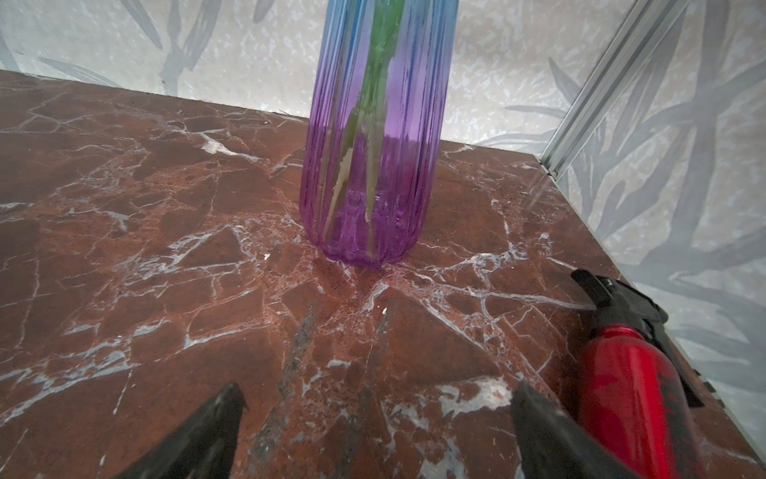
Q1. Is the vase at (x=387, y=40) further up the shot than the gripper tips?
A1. Yes.

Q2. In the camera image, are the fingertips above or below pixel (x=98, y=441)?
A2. Above.

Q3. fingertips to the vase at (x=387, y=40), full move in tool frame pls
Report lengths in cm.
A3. 0.9 centimetres right, 11.0 centimetres up, 9.8 centimetres forward.

